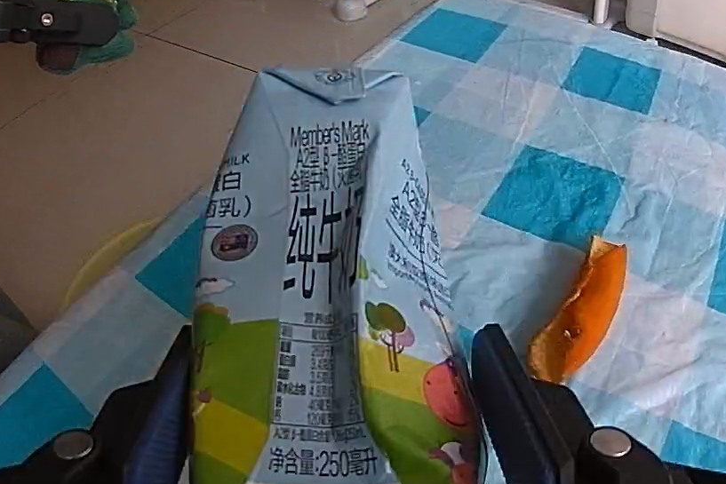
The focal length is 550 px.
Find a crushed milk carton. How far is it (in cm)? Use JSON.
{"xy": [339, 463], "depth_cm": 8.6}
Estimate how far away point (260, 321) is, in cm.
10.2
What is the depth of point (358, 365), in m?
0.09
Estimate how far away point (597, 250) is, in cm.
19.8
